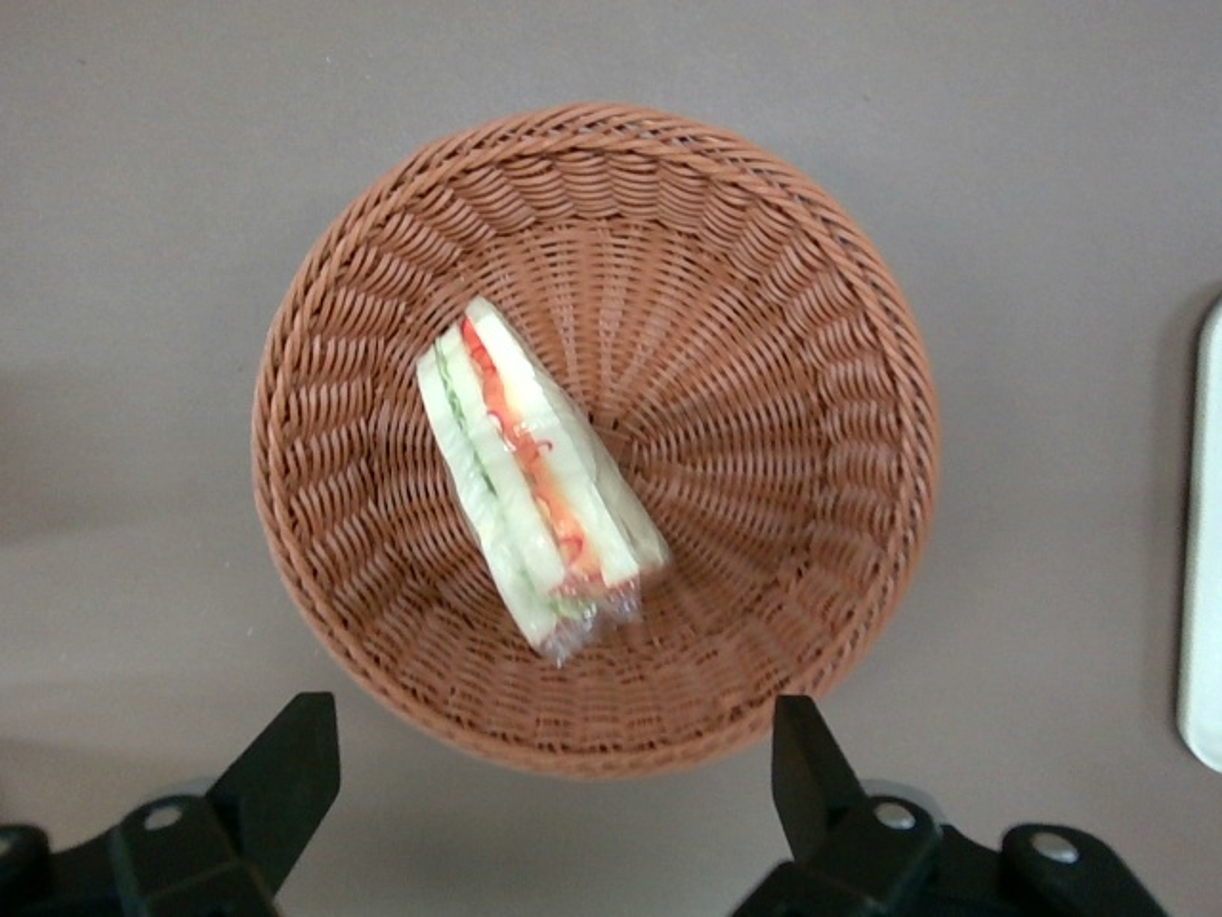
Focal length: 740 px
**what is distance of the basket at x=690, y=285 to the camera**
Estimated at 13.2 in.

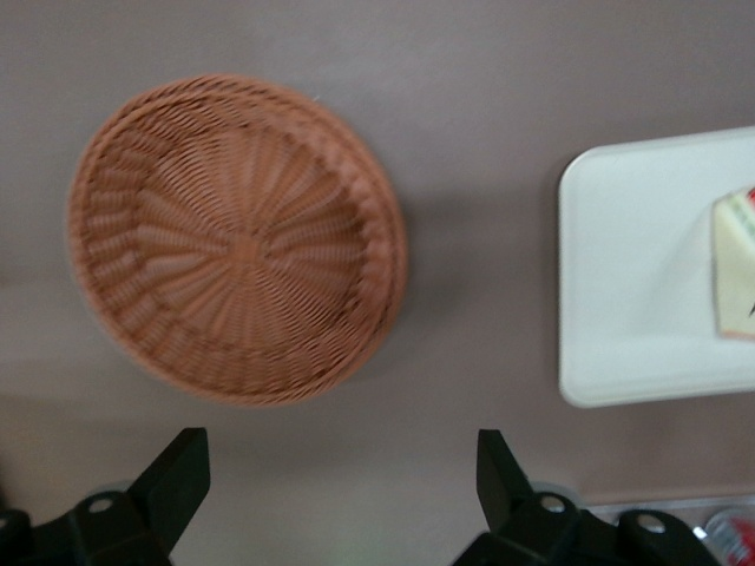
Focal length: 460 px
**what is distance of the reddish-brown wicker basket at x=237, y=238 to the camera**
Estimated at 16.8 in.

